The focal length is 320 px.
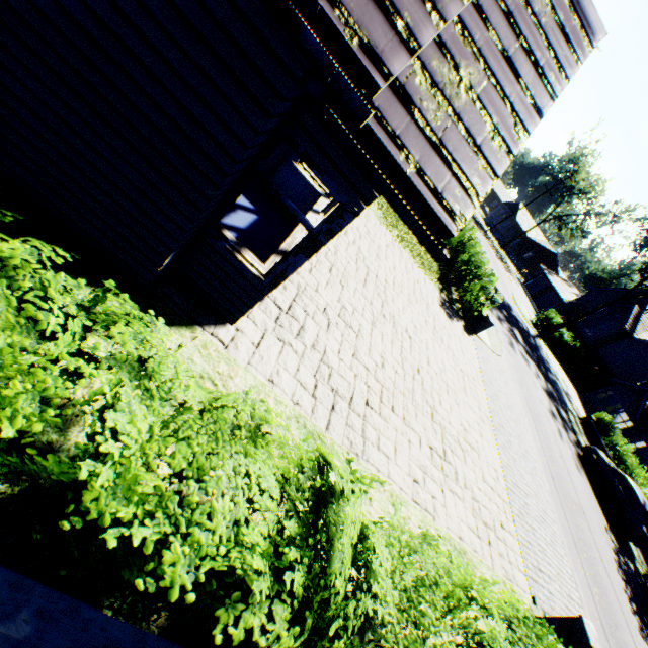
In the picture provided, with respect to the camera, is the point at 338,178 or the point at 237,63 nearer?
the point at 237,63

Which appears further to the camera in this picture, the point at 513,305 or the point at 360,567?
the point at 513,305

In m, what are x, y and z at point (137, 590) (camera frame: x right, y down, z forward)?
(-1.27, 1.81, 2.20)

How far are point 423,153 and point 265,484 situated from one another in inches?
111

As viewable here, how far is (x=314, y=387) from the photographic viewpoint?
18.1ft

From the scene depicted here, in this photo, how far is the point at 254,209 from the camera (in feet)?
22.7

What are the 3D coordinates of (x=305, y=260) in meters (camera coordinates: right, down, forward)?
(-0.23, -0.77, 3.94)

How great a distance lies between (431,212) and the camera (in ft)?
9.20

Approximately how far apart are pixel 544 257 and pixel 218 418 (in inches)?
3023

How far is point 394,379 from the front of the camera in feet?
25.0

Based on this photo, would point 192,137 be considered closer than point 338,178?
Yes

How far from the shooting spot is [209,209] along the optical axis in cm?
346

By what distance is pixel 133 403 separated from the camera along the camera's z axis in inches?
71.9

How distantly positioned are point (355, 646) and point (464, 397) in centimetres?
852

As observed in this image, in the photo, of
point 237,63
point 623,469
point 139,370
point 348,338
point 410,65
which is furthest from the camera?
point 623,469

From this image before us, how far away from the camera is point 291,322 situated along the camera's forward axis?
5926 millimetres

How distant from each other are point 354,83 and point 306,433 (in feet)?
14.0

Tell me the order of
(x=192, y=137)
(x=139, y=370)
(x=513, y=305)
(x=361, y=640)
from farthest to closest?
(x=513, y=305) > (x=361, y=640) > (x=192, y=137) > (x=139, y=370)

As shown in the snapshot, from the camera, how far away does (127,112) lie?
2.88 metres

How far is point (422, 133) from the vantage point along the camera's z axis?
8.90ft

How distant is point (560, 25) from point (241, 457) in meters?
5.19

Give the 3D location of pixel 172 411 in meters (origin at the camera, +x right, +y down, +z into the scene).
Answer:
(-1.71, 0.99, 3.66)

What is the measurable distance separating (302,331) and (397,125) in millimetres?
3963
